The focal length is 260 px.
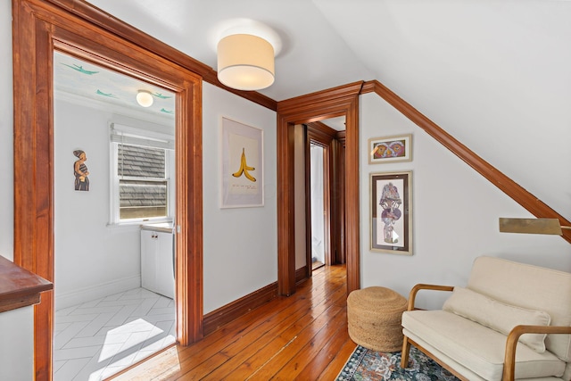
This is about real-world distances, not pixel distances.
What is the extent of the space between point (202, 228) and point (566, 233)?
2885mm

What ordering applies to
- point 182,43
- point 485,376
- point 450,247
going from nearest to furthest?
point 485,376
point 182,43
point 450,247

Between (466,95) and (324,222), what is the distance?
3.33 meters

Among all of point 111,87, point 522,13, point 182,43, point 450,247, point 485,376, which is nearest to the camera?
point 522,13

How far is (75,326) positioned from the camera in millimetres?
2500

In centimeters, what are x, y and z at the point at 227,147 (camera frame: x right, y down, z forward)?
(-59, -44, 264)

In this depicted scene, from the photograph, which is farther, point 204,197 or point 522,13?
point 204,197

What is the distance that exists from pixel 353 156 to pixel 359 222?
717 millimetres

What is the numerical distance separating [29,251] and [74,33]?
1.30 meters

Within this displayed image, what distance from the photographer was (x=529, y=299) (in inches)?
64.0

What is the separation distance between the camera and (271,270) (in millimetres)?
3221

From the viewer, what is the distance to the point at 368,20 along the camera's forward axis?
1608 mm

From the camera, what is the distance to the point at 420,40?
1.49 meters

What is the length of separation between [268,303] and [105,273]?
207cm

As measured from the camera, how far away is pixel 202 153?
92.6 inches

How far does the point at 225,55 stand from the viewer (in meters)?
1.78

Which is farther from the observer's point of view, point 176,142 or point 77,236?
point 77,236

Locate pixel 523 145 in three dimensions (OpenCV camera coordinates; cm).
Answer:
(149, -28, 162)

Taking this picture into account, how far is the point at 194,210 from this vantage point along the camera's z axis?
2.27 m

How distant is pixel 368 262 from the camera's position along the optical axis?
2760 mm

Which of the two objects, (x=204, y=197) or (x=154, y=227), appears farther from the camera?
(x=154, y=227)

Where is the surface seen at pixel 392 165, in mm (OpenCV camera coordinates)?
(1101, -258, 2676)

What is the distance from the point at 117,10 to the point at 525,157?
2.81 meters
